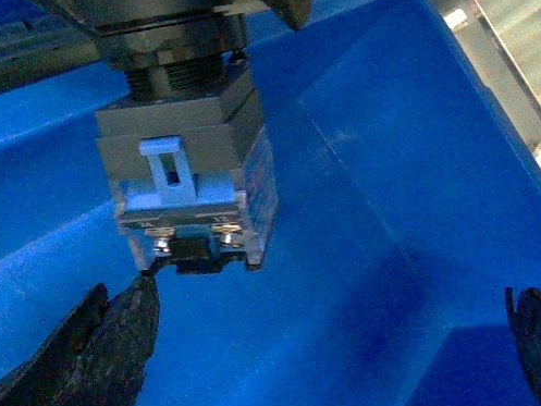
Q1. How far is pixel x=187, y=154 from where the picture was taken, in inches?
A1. 3.5 inches

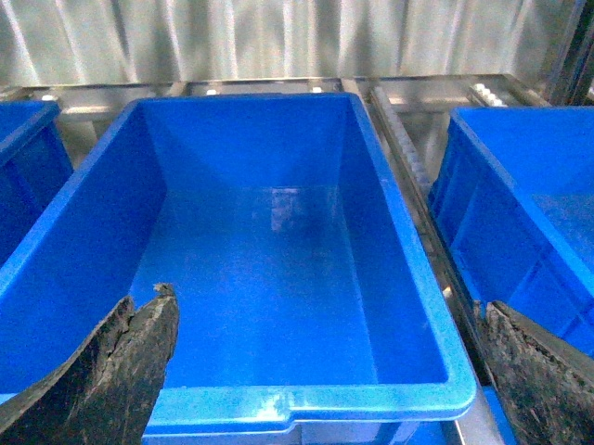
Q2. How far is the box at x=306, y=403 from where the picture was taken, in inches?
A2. 8.4 inches

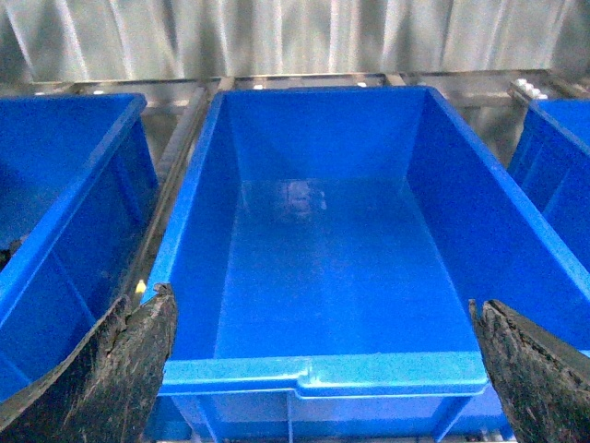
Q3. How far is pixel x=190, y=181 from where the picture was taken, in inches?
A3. 16.8 inches

